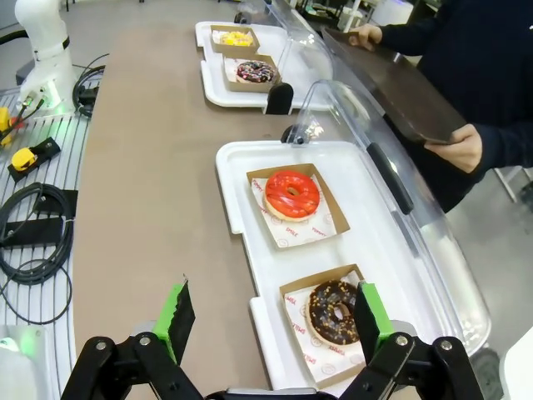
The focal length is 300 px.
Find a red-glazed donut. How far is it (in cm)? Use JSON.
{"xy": [291, 192], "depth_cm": 49.5}
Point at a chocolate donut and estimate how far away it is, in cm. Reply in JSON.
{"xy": [331, 295], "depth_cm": 38.9}
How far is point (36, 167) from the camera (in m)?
0.586
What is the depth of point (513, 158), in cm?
41.5
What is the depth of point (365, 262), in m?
0.465
